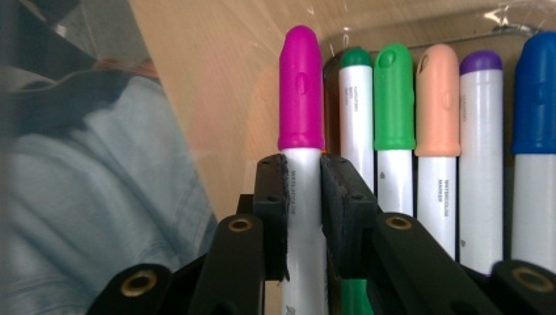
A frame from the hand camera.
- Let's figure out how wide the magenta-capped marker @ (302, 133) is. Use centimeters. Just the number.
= 1.5
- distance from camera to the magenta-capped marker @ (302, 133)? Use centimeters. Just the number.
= 9.5
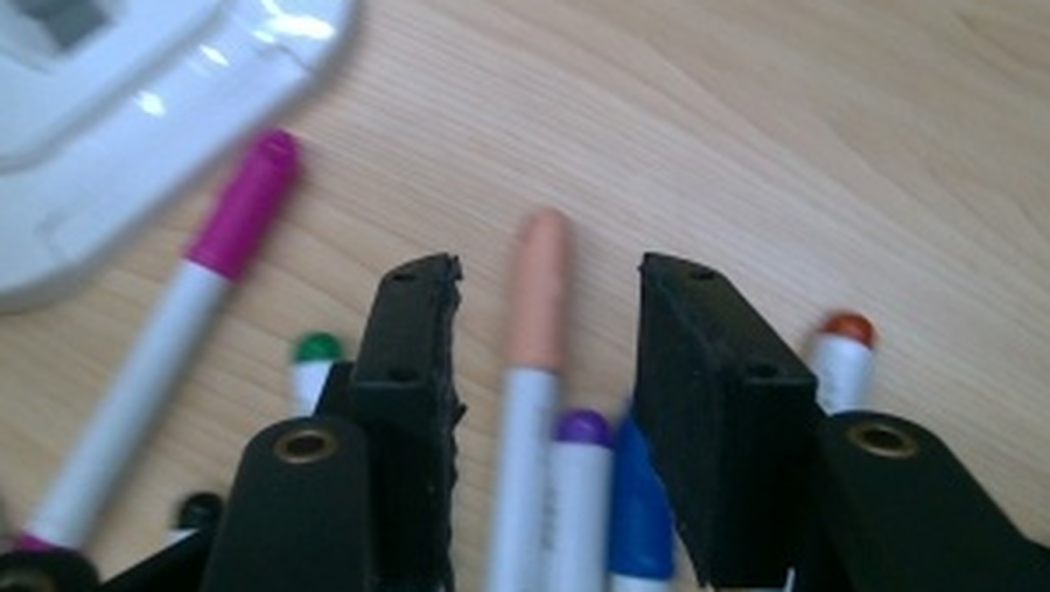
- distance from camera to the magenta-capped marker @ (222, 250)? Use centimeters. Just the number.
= 21.6
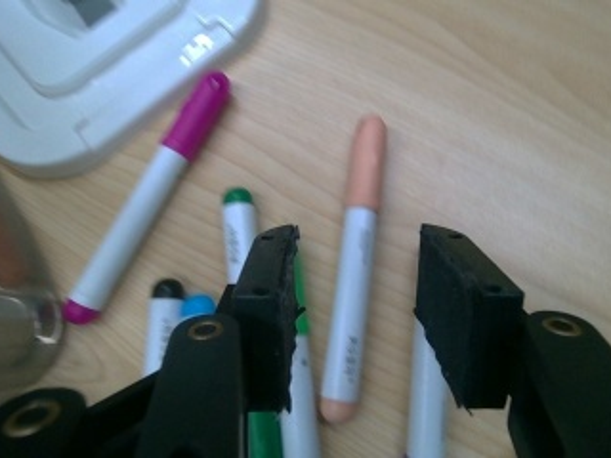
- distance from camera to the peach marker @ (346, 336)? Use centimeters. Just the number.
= 17.3
